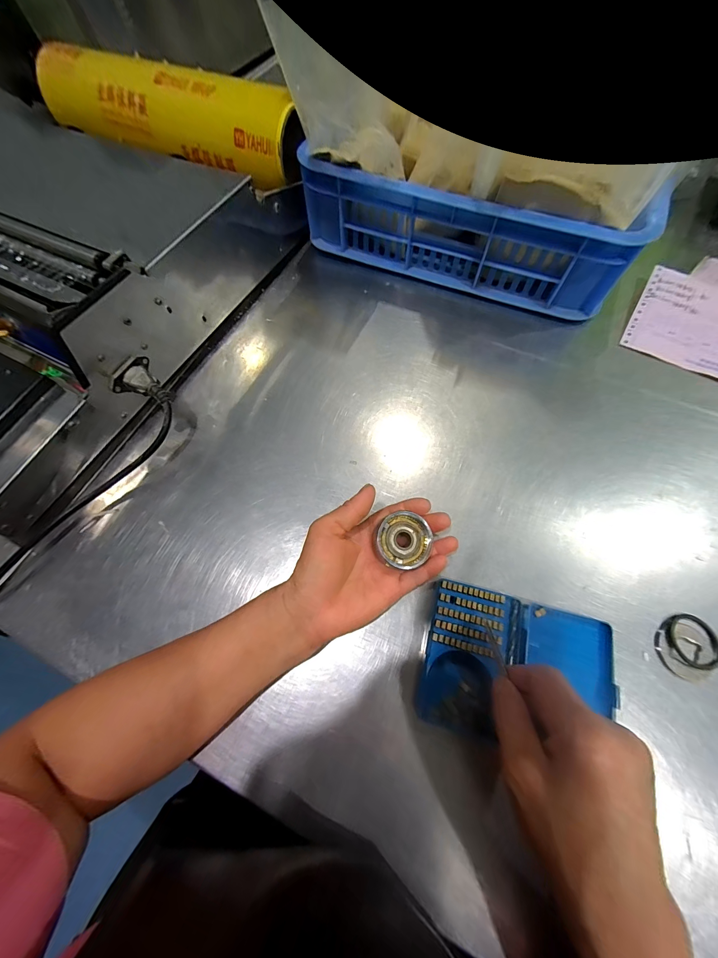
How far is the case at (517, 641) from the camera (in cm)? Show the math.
Edge pixels: (413, 698), (619, 698)
Actual size ~ 16.3 cm
Size in the image = 619 - 413 = 206 px
Focal length ~ 320 px
Depth = focal length * actual size / size in the image = 320 * 16.3 / 206 = 25.3 cm
